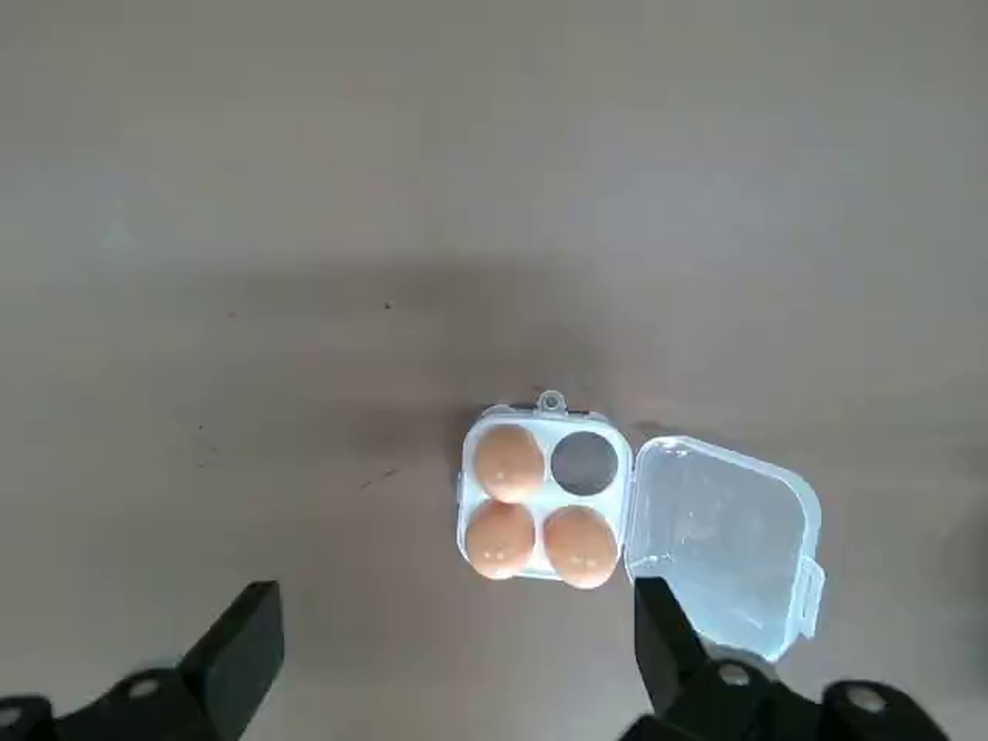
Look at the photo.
The sideways correction needed to align the end effector with the tan-orange egg at (510, 462) is 16 mm to the right.
The tan egg at (581, 548) is positioned to the gripper's right.
The approach depth from the fingertips to the tan-orange egg at (510, 462) is about 188 mm.
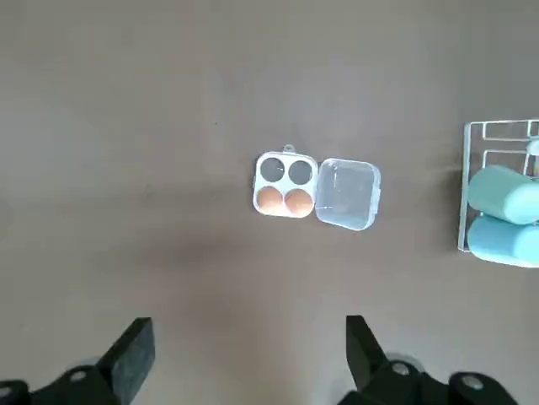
The sideways correction needed to align the end effector with the tan egg at (298, 200) is 52 mm to the right.
The approach depth from the fingertips to the tan egg at (298, 200) is about 379 mm.
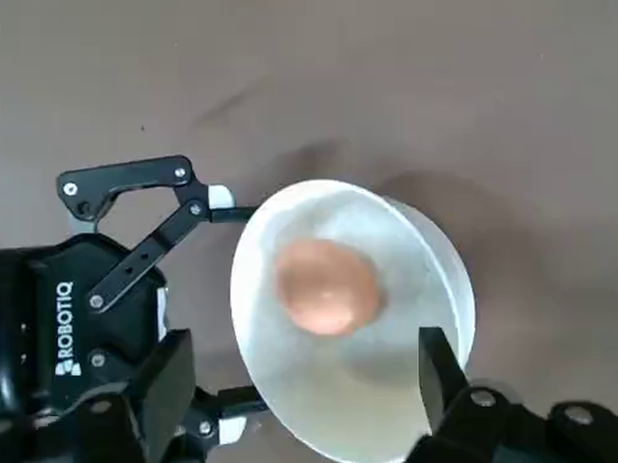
The sideways correction needed to align the end effector with the tan egg is 5 mm to the right.
The approach depth from the fingertips to the tan egg is about 59 mm.
